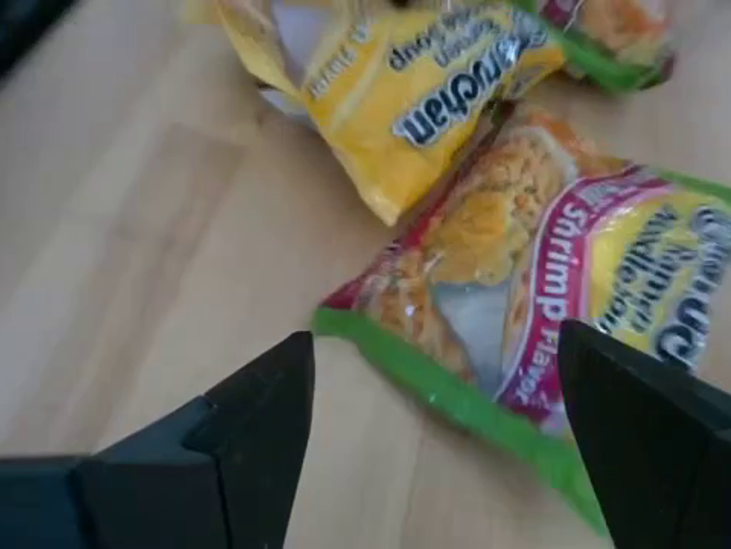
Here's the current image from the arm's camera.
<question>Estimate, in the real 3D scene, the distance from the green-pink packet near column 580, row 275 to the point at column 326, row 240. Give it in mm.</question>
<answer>91 millimetres</answer>
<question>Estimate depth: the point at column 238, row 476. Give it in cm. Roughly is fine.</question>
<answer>7 centimetres</answer>
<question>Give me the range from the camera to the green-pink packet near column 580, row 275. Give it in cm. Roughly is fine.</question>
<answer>15 centimetres</answer>
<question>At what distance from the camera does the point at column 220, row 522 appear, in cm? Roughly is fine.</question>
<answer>6 centimetres</answer>
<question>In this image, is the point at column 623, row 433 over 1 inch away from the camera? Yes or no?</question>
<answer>yes</answer>
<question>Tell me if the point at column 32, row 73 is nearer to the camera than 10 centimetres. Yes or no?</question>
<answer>no</answer>
